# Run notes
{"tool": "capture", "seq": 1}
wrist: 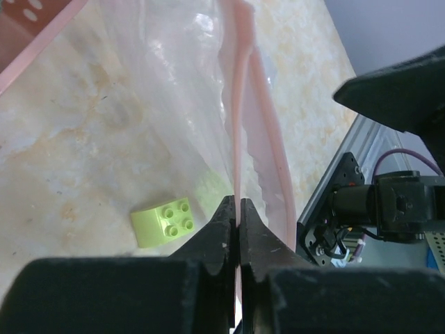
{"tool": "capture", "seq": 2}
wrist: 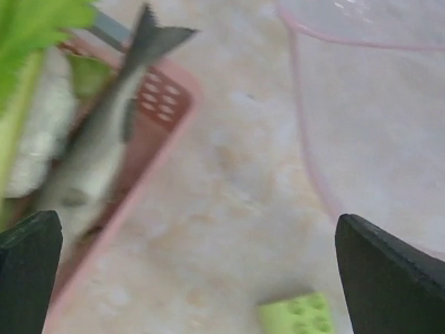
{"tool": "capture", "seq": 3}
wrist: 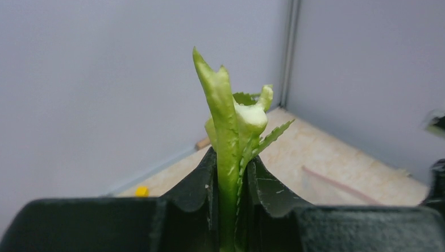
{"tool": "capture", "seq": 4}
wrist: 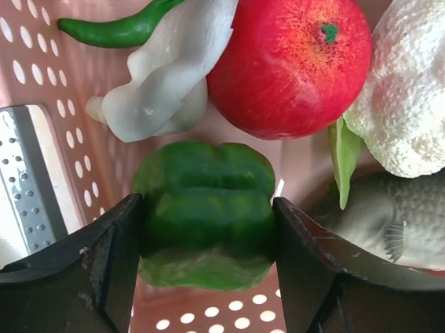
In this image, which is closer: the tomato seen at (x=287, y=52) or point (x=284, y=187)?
The tomato seen at (x=287, y=52)

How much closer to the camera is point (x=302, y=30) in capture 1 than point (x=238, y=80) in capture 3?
33.3 cm

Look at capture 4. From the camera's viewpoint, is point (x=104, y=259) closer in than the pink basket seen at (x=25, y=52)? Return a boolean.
True

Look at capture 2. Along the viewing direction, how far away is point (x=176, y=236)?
Roughly 37.0 cm

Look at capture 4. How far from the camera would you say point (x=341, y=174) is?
Roughly 18.0 cm

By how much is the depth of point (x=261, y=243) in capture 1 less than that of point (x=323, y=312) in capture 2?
27.1 cm

